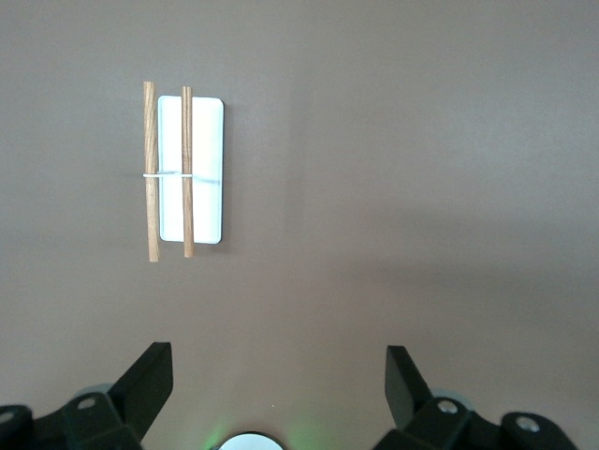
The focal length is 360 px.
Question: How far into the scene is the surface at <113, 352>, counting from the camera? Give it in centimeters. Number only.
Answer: 67.0

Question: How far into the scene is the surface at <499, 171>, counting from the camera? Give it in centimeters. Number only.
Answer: 59.3

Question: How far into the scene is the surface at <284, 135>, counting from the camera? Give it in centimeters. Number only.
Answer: 59.2

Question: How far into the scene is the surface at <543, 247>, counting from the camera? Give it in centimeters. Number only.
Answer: 61.4

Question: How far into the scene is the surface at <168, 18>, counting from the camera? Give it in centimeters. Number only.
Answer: 56.2

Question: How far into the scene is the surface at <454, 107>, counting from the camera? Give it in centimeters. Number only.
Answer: 57.7

